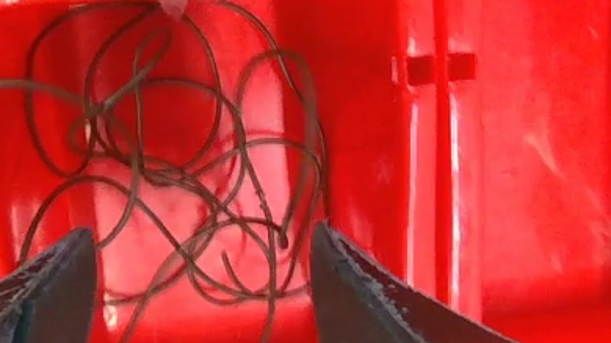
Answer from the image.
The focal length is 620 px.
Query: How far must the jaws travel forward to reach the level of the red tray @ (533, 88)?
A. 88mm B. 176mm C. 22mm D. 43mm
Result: A. 88mm
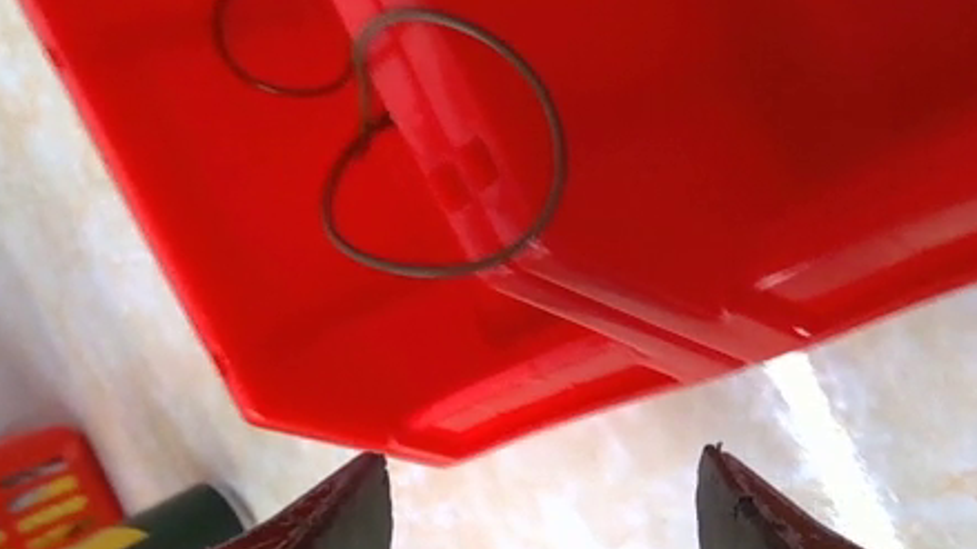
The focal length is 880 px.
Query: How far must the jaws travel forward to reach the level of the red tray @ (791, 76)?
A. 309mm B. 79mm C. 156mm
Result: B. 79mm
